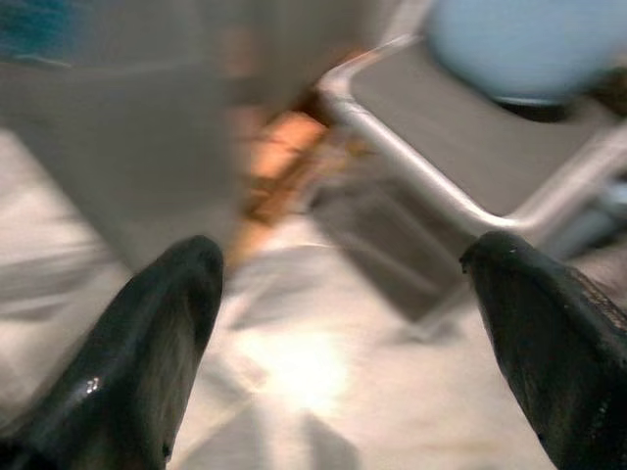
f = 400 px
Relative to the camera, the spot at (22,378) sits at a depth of 79.1 centimeters.
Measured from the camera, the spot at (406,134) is 60.3 centimeters away.
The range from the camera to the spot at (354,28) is 89.7 centimeters.
